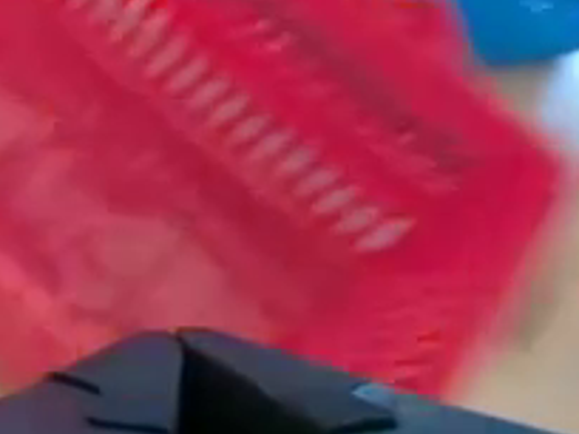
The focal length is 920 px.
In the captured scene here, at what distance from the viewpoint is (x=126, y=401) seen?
8.0 cm

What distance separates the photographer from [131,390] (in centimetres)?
8.3

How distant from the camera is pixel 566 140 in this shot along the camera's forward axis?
23.53 inches

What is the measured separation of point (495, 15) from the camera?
0.55 metres

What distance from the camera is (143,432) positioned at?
0.237 ft

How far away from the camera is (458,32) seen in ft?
1.87
